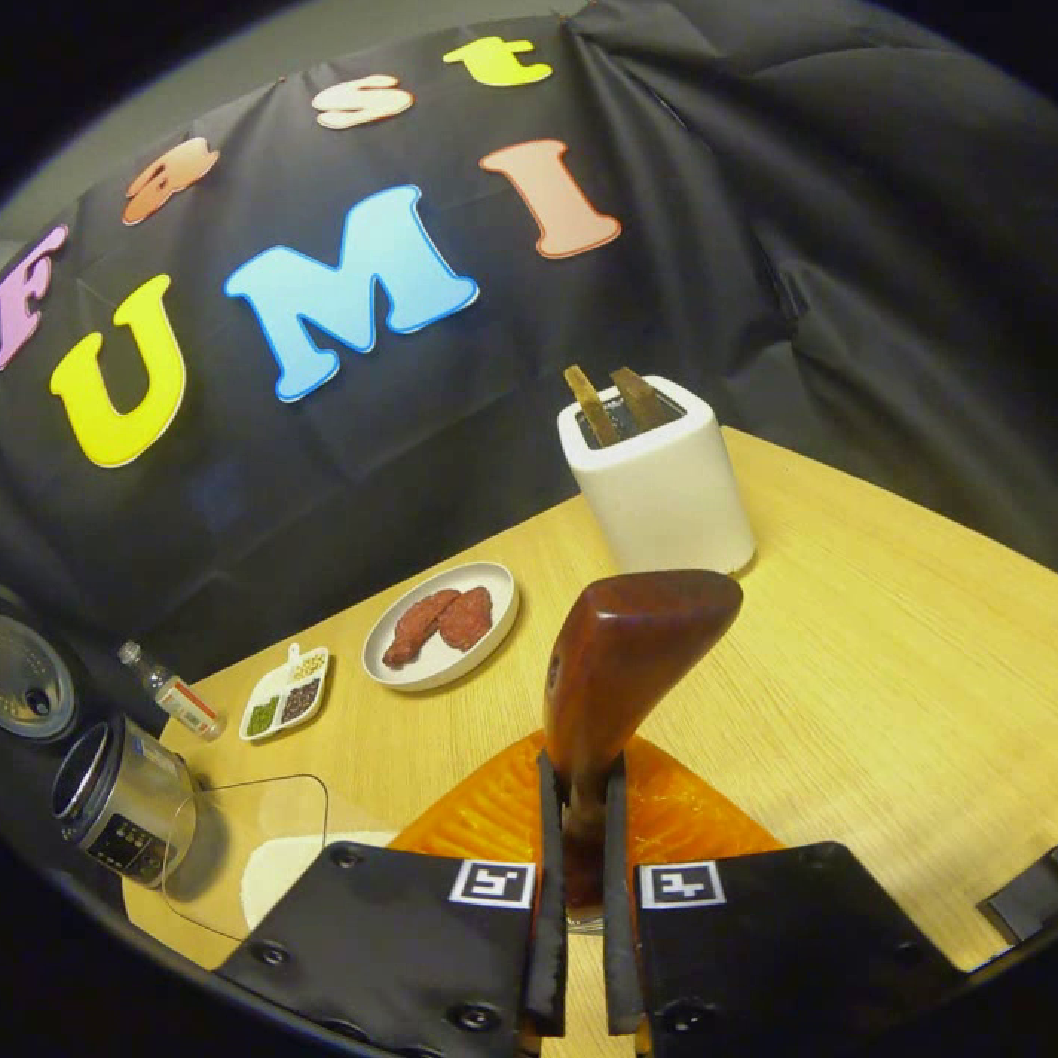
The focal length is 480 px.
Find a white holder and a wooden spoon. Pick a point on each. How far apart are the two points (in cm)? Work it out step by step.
White holder: pixel (661, 479), depth ≈ 35.1 cm
Wooden spoon: pixel (621, 679), depth ≈ 8.6 cm
Gap in the image plane ≈ 8.9 cm
Depth gap = 35.1 − 8.6 = 26.5 cm
Distance = √(gap in the image plane² + depth gap²) = √(8.9² + 26.5²) = 28.0 cm
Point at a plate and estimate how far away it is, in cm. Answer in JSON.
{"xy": [440, 624], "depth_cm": 50.0}
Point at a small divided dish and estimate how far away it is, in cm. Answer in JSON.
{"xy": [284, 697], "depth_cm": 50.0}
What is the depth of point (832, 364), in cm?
72.4
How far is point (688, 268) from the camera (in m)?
0.751
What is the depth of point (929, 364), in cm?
57.5
